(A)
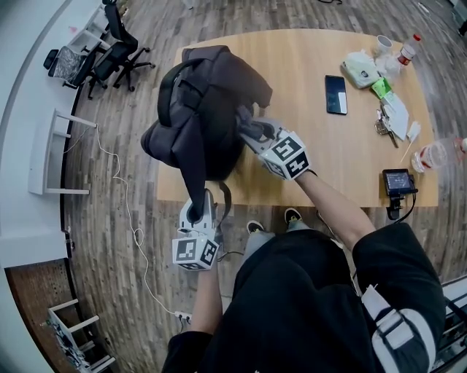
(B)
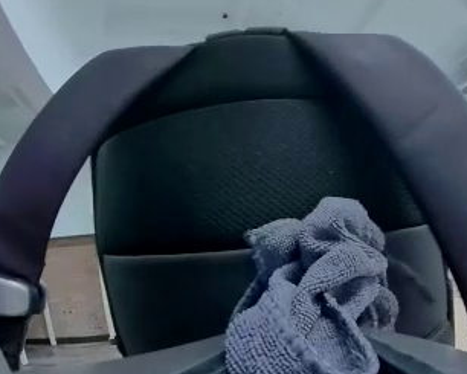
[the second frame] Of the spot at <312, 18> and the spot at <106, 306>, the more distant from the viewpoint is the spot at <106, 306>.
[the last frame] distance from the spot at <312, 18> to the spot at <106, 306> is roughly 4.28 m
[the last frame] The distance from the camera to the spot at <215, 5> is 2.29 m.
